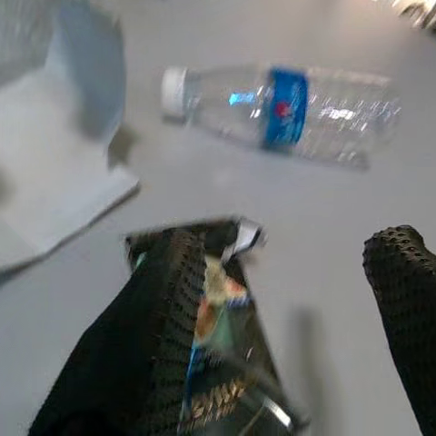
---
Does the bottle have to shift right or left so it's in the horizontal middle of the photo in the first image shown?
Left.
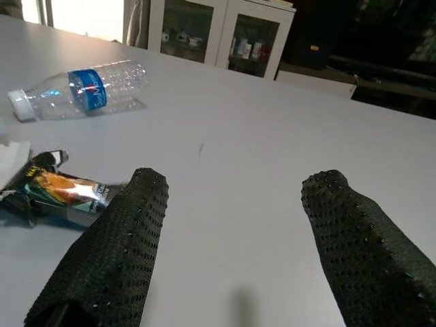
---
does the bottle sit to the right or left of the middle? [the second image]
Left.
